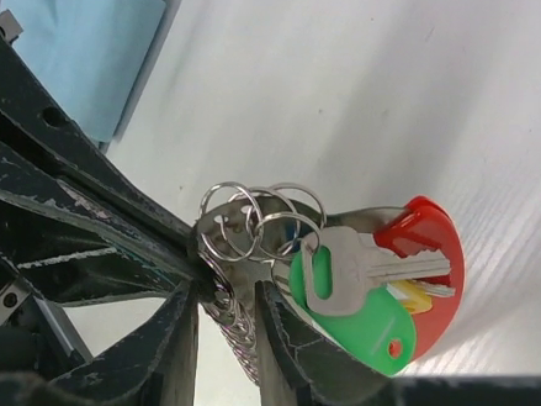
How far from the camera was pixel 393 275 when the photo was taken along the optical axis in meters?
0.159

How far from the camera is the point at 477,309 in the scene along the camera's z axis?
0.720 ft

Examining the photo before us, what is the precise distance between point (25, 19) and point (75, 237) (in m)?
0.421

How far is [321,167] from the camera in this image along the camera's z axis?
11.34 inches

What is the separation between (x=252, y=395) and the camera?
11.34 inches

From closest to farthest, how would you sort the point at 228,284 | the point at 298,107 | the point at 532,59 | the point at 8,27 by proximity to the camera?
1. the point at 228,284
2. the point at 8,27
3. the point at 532,59
4. the point at 298,107

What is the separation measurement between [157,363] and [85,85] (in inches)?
14.78

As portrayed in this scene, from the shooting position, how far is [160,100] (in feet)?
1.317

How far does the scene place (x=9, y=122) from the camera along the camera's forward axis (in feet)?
0.495

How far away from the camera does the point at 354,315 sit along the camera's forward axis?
0.153m

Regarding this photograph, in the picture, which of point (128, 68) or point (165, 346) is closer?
point (165, 346)

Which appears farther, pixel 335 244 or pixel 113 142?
pixel 113 142

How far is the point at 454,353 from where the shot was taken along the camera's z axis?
0.222 m

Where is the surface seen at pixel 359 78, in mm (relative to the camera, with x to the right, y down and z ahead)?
(50, -70, 282)

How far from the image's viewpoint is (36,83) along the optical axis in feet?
0.522

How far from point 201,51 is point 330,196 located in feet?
0.575

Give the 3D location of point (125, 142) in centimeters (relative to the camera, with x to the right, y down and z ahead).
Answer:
(-13.0, -5.4, 42.5)

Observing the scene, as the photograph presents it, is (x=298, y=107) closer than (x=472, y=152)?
No

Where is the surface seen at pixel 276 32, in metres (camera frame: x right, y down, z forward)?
(0.004, -0.113, 0.331)

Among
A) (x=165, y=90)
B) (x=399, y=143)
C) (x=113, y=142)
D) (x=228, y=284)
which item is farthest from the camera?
(x=113, y=142)

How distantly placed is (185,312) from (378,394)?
8.1 cm

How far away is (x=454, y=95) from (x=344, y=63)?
0.233 ft

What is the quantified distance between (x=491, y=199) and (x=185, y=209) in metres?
0.210
